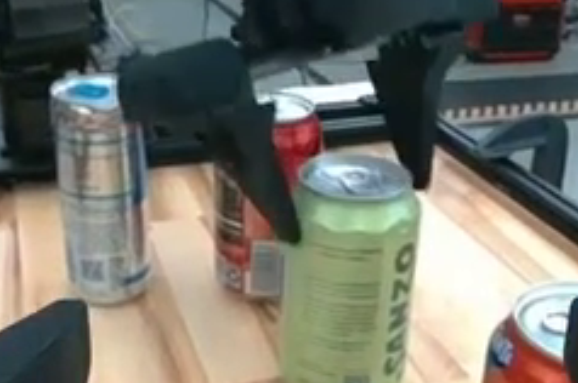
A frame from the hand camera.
(1) right or left: where does the green can seen at (x=358, y=207) have to go to get to the red can seen at (x=251, y=270)?
1: left
2: right
Solution: 1
(2) To be horizontally centred in the wrist-camera photo, does the silver can seen at (x=100, y=146) need to move right or left?
1: right
2: left
Solution: 1
(3) Would a 9.7 centimetres gap between the fingers be too small for the silver can seen at (x=100, y=146)?
1: Yes
2: No
Solution: 2
